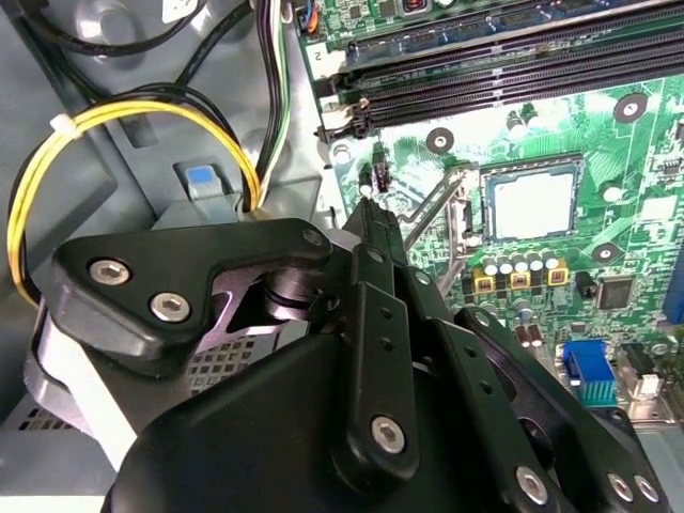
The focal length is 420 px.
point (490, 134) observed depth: 0.181 m
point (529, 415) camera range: 0.098 m
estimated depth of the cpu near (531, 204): 0.193 m
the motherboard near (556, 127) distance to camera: 0.177 m
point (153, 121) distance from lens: 0.204 m
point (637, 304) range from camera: 0.232 m
